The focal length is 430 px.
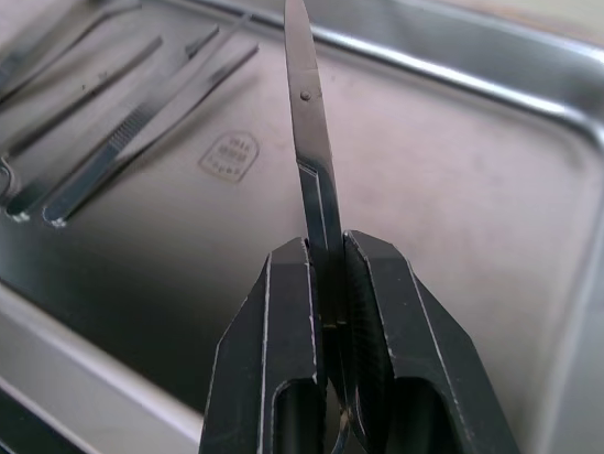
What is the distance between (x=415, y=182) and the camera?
0.163m

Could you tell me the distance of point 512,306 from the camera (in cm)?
13.8

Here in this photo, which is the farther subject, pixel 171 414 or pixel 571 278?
pixel 571 278

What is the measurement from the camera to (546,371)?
5.02 inches

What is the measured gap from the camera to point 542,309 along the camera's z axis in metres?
0.138

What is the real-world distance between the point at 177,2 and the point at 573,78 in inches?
7.37

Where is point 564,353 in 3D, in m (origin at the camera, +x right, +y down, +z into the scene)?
(0.078, 0.037, 0.130)

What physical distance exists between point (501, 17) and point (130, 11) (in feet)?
0.580

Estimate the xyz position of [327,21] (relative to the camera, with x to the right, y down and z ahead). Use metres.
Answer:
(0.012, -0.095, 0.199)

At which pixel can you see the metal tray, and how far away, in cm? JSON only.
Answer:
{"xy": [547, 105], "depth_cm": 17.6}

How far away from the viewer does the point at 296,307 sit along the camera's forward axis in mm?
67

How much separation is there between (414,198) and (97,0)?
0.193 m

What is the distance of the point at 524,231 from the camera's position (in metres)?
0.153

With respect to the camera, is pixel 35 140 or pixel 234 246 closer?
pixel 234 246

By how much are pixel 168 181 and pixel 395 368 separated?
0.422 ft

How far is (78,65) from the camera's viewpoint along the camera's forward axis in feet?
0.646

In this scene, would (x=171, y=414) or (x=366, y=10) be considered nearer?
(x=171, y=414)

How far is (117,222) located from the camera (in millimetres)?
155
